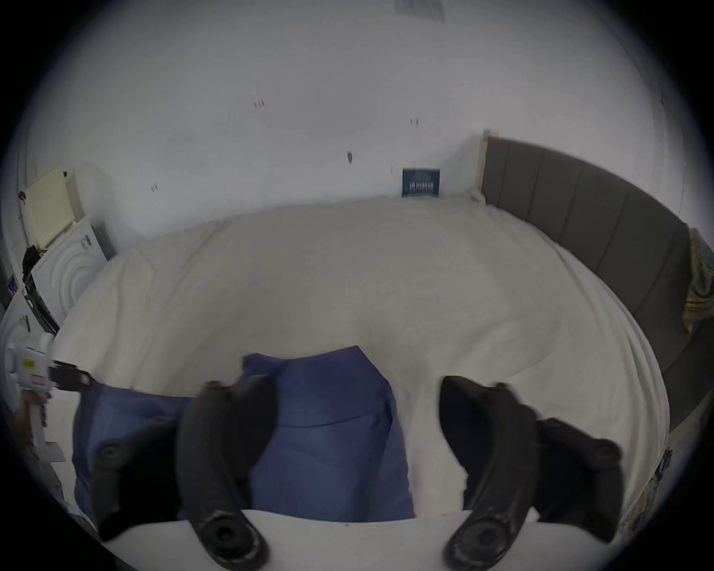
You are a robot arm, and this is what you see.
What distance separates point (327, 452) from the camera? 173 mm
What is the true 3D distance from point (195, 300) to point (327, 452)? 386 mm
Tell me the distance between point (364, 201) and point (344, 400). 714 mm
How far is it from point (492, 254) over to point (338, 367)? 416 mm
